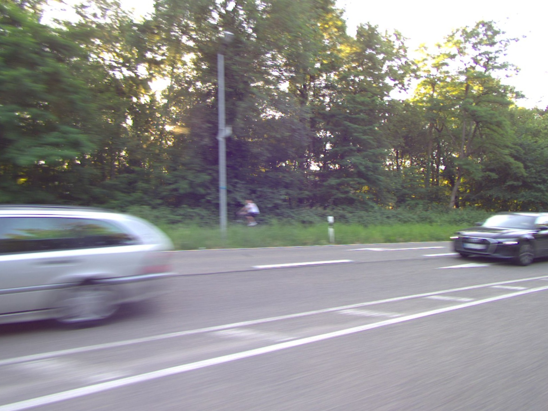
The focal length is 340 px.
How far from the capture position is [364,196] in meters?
26.7

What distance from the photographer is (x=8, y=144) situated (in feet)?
49.9

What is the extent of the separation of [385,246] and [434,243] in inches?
114

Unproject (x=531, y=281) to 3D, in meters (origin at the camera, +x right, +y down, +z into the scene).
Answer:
(5.32, 1.51, 7.34)

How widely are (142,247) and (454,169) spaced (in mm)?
39497

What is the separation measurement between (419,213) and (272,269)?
22.1 meters

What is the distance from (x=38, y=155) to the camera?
12809 millimetres

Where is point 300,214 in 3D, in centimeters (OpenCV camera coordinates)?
(163, 52, 2111)

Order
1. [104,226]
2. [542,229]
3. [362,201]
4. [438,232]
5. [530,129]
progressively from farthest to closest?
[530,129], [362,201], [438,232], [542,229], [104,226]

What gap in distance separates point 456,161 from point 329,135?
14.9 m

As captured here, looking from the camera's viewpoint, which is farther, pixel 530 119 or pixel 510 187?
pixel 530 119

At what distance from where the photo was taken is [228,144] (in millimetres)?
21638

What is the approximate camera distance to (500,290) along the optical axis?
6401mm

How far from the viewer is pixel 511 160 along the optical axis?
95.7ft

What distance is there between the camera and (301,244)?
12291 millimetres

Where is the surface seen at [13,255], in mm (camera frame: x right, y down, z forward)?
(-2831, 519, 3589)

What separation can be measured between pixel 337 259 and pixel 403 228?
344 inches

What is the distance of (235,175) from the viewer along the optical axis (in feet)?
74.3

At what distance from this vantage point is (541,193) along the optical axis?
101 ft

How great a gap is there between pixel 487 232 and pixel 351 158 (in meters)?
14.2

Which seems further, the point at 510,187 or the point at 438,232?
the point at 510,187

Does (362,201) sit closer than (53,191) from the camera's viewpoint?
No

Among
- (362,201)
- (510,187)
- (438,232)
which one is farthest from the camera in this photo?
(510,187)
